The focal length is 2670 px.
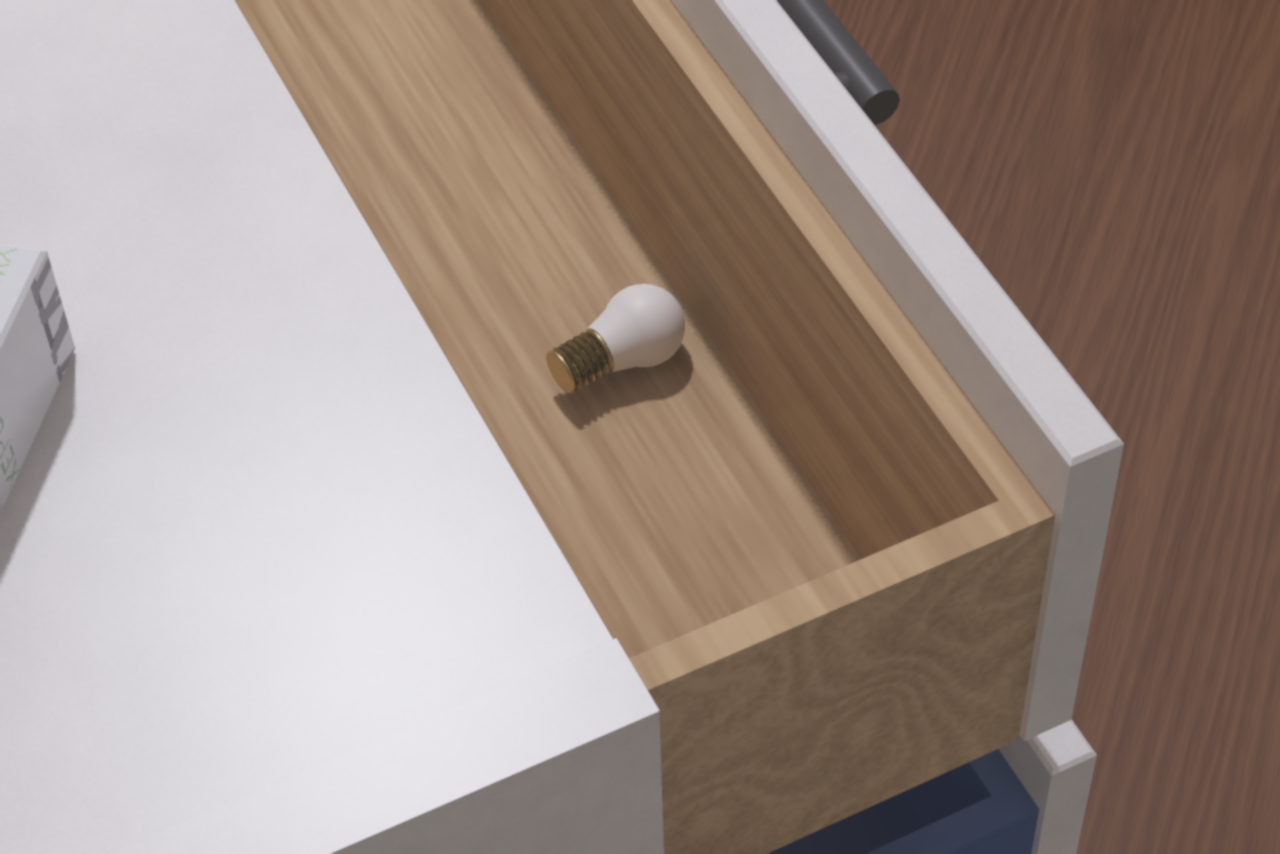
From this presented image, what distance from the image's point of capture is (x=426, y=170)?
69.4 centimetres

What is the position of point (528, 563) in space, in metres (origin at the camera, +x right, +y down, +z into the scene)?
(-0.020, 0.024, 0.471)

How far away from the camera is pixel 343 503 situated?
480mm

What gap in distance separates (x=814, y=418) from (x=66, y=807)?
22.3cm

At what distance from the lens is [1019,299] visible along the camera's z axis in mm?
1321

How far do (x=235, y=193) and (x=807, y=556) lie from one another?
165 mm

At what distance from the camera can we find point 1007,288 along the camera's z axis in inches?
52.20

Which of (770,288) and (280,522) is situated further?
(770,288)

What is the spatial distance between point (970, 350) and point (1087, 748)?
121 mm

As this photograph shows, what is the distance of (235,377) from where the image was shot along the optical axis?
499 mm

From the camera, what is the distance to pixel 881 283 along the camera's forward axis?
56.0 centimetres

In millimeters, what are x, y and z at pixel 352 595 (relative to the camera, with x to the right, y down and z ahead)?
(-50, 30, 468)

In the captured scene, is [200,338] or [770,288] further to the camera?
[770,288]

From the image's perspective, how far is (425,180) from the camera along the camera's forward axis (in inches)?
27.24

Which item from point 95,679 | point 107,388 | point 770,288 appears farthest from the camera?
point 770,288

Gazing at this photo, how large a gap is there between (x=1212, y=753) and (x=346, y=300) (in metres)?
0.732

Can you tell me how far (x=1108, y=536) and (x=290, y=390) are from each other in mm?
786

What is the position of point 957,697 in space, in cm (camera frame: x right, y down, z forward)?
(6.6, 5.7, 55.8)

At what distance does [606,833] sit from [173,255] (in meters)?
0.143

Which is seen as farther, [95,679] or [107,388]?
[107,388]

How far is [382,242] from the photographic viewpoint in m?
0.678

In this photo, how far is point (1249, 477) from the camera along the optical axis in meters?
1.249

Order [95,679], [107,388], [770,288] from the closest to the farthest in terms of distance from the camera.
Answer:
[95,679], [107,388], [770,288]
